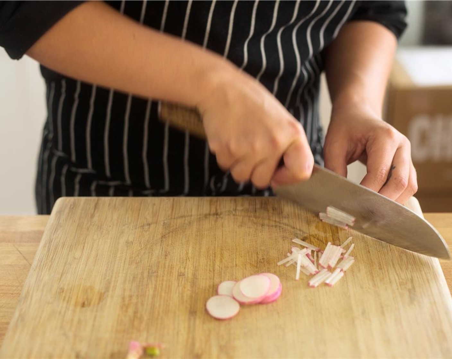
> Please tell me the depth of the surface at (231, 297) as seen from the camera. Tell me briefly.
It's 32.9 inches away.
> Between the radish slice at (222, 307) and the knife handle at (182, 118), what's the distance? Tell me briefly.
It's about 8.3 inches.
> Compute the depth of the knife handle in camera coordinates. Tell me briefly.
36.0 inches from the camera.
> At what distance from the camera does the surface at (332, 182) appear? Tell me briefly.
35.0 inches or so.
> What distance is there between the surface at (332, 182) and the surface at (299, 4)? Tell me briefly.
Around 8.8 inches.
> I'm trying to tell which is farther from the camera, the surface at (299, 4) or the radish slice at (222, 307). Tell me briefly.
The surface at (299, 4) is further.
